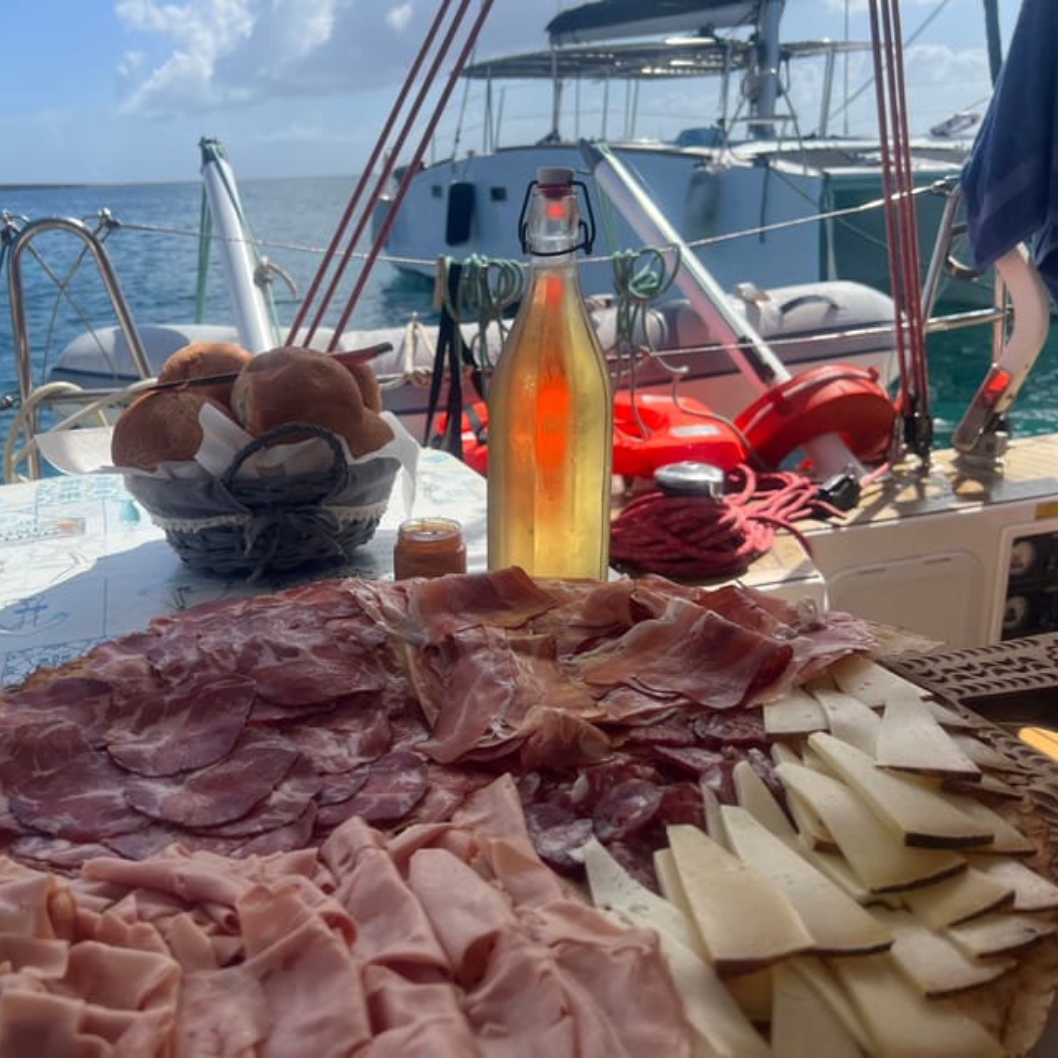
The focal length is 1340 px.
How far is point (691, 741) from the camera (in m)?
0.843
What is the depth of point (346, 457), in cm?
114.0
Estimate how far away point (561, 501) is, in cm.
109.4
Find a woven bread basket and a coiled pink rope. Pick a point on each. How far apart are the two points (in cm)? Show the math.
Woven bread basket: pixel (270, 509), depth ≈ 114.9 cm
Coiled pink rope: pixel (714, 524), depth ≈ 153.4 cm
Gap across the image ≈ 46.2 cm
Depth gap = 153.4 - 114.9 = 38.5 cm
Distance = sqrt(gap across the image^2 + depth gap^2) = sqrt(46.2^2 + 38.5^2) = 60.1 cm
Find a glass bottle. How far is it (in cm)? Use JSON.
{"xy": [549, 405], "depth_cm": 107.2}
